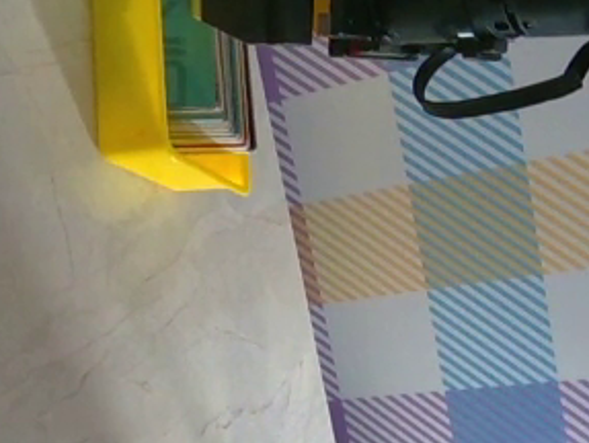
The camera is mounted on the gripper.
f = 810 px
What's the depth to the surface at column 165, row 351?
A: 69.0 centimetres
B: 23.0 centimetres
C: 39.8 centimetres
D: 13.3 centimetres
C: 39.8 centimetres
Range to the surface at column 202, row 78?
A: 39.1 centimetres
B: 176.3 centimetres
C: 83.0 centimetres
D: 18.4 centimetres
A: 39.1 centimetres
Looking at this photo, is the surface at column 72, row 156 or the surface at column 179, row 193 farther from where the picture was taken?
A: the surface at column 72, row 156
B: the surface at column 179, row 193
B: the surface at column 179, row 193
Can you estimate how far the surface at column 202, row 78 is from the surface at column 31, row 185?
A: 10.9 centimetres
B: 21.9 centimetres
C: 44.3 centimetres
A: 10.9 centimetres
closest to cam between the surface at column 232, row 279 and the surface at column 382, row 160?
A: the surface at column 382, row 160
B: the surface at column 232, row 279
B: the surface at column 232, row 279
Tell me how far it is between the surface at column 165, row 351 and the surface at column 72, row 156.
A: 4.0 centimetres
B: 18.5 centimetres
C: 11.1 centimetres
D: 6.6 centimetres
C: 11.1 centimetres
distance camera the surface at column 31, row 185
A: 20.2 centimetres
B: 78.6 centimetres
C: 50.0 centimetres
D: 31.8 centimetres
D: 31.8 centimetres
Let me check the distance from the surface at column 179, row 193 to the surface at column 382, row 160.
A: 15.7 centimetres
B: 26.9 centimetres
B: 26.9 centimetres
